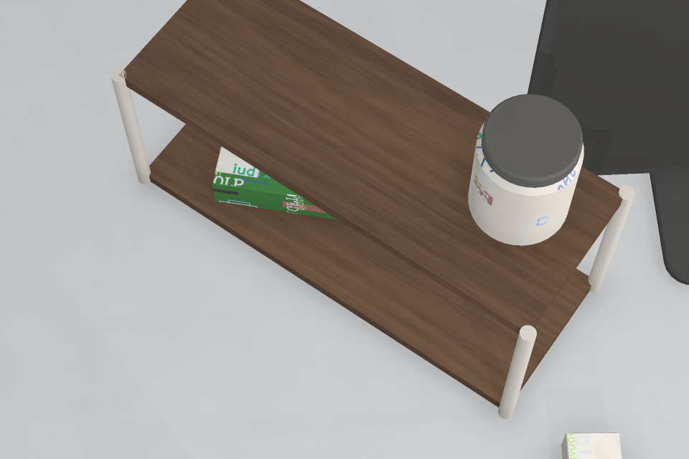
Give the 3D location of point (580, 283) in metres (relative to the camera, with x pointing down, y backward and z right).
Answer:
(0.051, -1.405, 0.224)

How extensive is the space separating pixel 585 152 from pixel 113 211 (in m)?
0.46

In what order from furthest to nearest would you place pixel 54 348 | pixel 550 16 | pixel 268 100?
1. pixel 54 348
2. pixel 268 100
3. pixel 550 16

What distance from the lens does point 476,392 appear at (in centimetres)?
136.8

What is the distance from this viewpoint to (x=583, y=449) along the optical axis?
4.291 feet

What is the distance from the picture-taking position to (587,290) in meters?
1.40

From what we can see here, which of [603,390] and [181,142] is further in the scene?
[181,142]

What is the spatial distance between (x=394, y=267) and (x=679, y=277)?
272 millimetres

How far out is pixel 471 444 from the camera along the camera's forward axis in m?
1.35

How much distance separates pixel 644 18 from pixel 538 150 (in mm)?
134

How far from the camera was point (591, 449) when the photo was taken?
130.8cm

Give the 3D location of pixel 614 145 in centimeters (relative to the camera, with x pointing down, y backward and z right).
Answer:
(-7.5, -132.8, 24.2)

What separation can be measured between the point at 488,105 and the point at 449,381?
30.3cm

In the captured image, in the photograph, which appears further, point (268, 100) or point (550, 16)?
point (268, 100)

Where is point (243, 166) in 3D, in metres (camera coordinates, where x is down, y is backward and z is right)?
(-0.060, -1.419, -0.097)

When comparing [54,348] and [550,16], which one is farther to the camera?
[54,348]

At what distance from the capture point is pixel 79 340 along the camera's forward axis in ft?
4.57

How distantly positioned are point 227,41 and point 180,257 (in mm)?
233

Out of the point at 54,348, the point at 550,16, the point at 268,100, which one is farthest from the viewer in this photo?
the point at 54,348

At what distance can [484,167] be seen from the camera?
1150 mm

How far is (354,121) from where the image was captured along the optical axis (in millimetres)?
1279

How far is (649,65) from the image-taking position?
47.63 inches

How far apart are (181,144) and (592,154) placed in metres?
0.41
